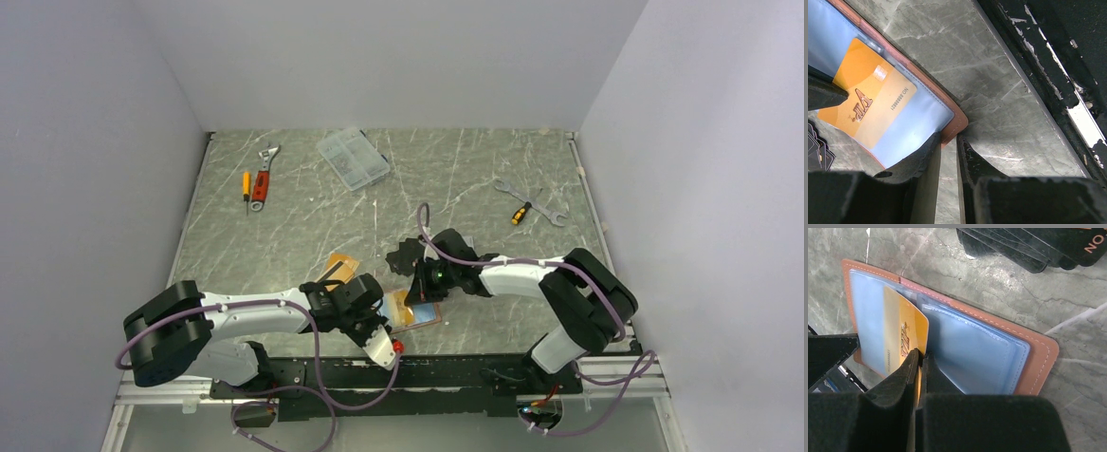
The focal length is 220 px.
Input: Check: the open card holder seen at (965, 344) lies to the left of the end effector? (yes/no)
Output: no
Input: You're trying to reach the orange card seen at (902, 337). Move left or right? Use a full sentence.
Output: Aligning the TCP with the orange card seen at (902, 337) requires a shift to the left.
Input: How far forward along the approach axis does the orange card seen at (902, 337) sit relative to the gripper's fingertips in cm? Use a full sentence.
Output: Along the tool axis, the orange card seen at (902, 337) sits beyond the tool tip by 1.8 centimeters.
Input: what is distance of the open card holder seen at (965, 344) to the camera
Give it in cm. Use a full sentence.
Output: The camera is separated from the open card holder seen at (965, 344) by 13.0 centimeters.
